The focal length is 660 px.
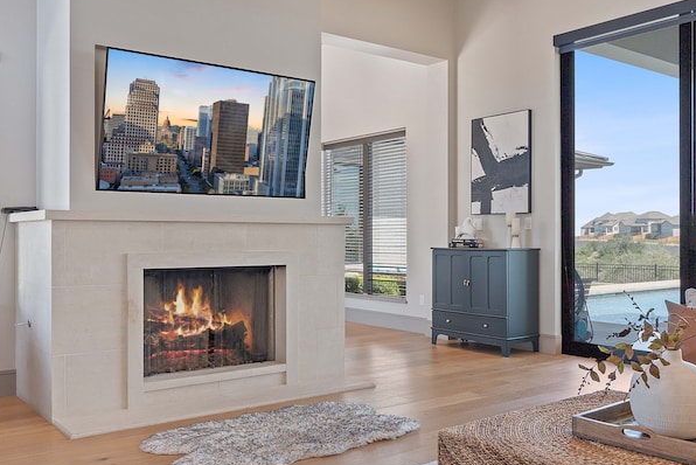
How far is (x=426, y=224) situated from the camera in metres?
6.97

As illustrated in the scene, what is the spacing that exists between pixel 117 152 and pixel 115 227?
1.49ft

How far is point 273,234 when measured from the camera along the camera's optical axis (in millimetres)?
4352

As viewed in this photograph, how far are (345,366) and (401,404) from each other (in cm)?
114

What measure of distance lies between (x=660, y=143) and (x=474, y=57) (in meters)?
2.10

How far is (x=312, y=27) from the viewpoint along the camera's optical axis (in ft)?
15.5

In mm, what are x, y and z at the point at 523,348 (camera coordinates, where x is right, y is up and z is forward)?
(1597, -1056, 6007)

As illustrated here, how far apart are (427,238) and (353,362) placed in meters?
2.05

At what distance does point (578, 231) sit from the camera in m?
5.72

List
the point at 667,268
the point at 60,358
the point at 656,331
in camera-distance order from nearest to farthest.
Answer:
the point at 656,331
the point at 60,358
the point at 667,268

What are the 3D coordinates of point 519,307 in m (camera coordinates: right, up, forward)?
(1.49, -0.66, 5.75)

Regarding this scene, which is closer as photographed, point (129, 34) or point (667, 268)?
point (129, 34)

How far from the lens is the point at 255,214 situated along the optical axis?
4365 mm

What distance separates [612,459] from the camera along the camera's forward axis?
1.83m

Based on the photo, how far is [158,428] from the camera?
3528mm

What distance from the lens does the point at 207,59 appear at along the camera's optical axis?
14.0 feet

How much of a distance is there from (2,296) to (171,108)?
5.46 ft

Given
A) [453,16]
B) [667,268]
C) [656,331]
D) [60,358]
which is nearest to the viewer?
[656,331]

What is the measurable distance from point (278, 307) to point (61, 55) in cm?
204

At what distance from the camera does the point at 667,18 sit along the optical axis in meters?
5.07

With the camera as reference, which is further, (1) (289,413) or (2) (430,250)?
(2) (430,250)

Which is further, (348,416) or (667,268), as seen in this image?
(667,268)

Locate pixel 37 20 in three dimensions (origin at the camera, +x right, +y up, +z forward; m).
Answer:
(-2.03, 1.39, 4.37)
